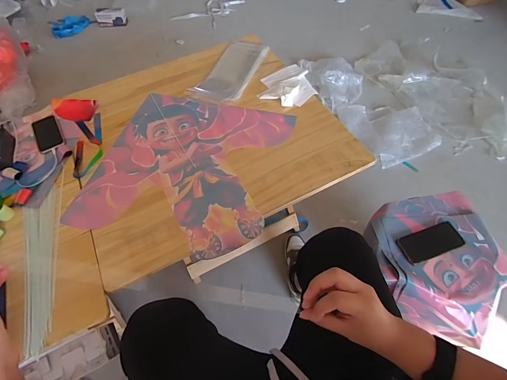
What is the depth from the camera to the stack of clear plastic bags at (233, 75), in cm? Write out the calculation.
Opposite edges: (260, 43), (208, 101)
True size parallel to the image plane ≈ 28.5 cm
Apparent size = √((260 − 208)² + (101 − 43)²) = 78 px
Focal length ≈ 290 px
Distance = focal length × true size / apparent size = 290 × 28.5 / 78 = 106.0 cm
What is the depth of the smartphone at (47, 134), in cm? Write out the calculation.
Opposite edges: (41, 118), (52, 148)
True size parallel to the image plane ≈ 10.1 cm
Apparent size = √((52 − 41)² + (148 − 118)²) = 32 px
Distance = focal length × true size / apparent size = 290 × 10.1 / 32 = 91.5 cm
